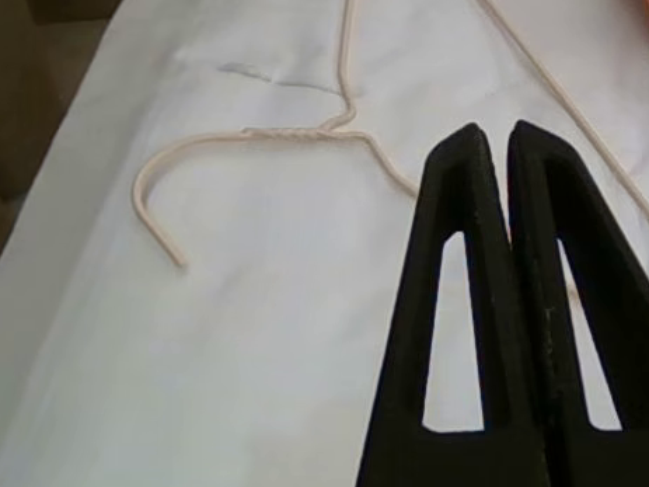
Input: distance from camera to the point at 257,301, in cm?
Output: 37.0cm
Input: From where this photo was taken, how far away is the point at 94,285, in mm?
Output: 368mm
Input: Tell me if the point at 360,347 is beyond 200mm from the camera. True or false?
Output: true
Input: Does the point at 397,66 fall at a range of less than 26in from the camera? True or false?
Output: true
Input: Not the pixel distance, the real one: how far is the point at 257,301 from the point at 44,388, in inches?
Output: 3.3in
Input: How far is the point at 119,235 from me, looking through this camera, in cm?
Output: 38.6cm
